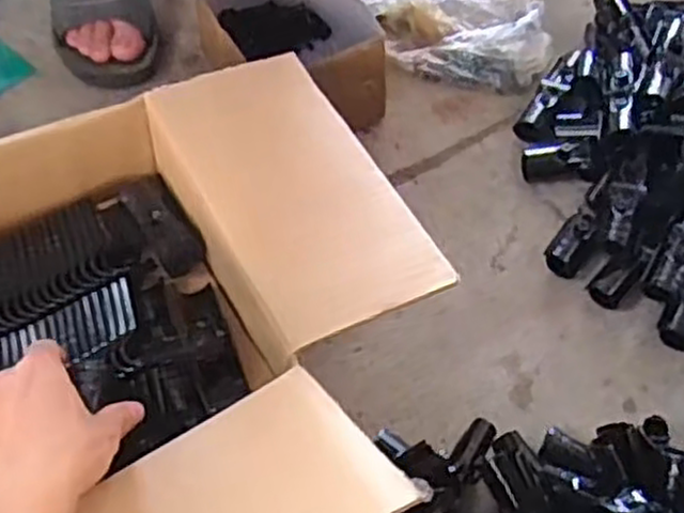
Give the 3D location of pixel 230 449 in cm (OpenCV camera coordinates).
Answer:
(-6.6, 11.5, 47.3)

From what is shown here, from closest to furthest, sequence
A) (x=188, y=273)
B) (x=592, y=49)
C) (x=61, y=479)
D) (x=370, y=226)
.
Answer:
(x=61, y=479), (x=370, y=226), (x=188, y=273), (x=592, y=49)

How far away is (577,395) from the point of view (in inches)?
25.92

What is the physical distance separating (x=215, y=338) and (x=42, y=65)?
1.448 ft

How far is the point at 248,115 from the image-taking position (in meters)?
0.639

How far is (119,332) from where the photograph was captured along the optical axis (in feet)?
1.987

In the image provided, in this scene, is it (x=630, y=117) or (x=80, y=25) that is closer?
(x=630, y=117)

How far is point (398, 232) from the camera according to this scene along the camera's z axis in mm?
596

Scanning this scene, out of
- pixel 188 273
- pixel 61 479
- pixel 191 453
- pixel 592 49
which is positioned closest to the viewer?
pixel 61 479

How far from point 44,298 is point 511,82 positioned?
1.762 feet

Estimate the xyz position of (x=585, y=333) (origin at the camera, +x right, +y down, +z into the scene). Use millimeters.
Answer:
(214, 69, 697)

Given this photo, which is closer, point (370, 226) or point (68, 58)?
point (370, 226)

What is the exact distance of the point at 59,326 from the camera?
0.611 metres

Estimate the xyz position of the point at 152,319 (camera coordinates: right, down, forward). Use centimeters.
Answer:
(-14.9, 5.0, 63.1)

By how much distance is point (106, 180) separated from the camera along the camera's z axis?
69.5cm

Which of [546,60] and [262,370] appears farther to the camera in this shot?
[546,60]

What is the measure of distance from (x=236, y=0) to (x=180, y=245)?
1.207 ft

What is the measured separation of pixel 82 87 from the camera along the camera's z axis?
0.865 metres

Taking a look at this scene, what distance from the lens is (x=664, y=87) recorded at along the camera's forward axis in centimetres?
77.1

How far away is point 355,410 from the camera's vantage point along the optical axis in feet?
2.159

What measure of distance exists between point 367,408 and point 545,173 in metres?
0.322

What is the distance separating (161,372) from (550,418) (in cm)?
31.2
